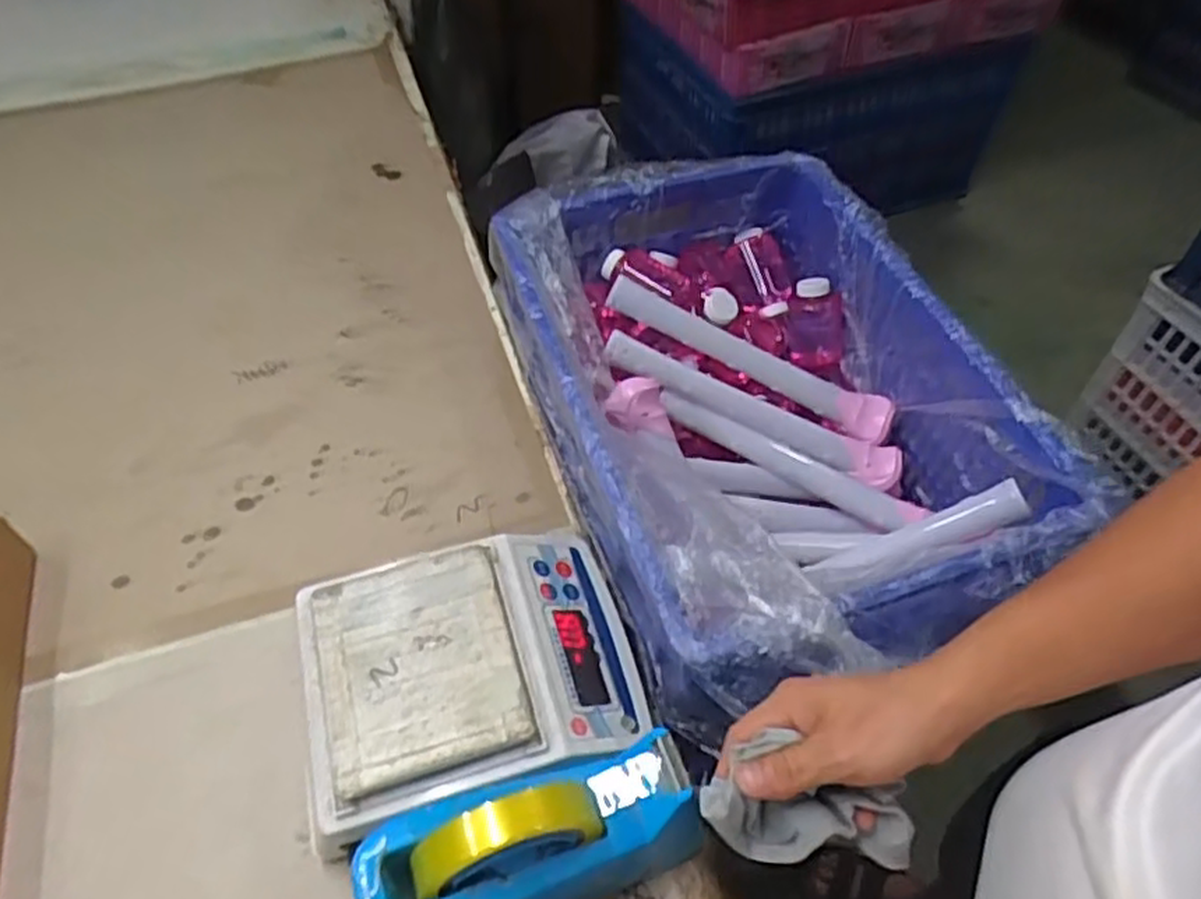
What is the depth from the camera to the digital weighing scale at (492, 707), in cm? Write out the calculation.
Edge pixels: (307, 732), (624, 627)
True span across the line of sight ≈ 23.3 cm
Span in pixels = sqrt((624 - 307)^2 + (732 - 627)^2) = 334 px
Focal length ≈ 800 px
Distance = focal length * true span / span in pixels = 800 * 23.3 / 334 = 55.8 cm
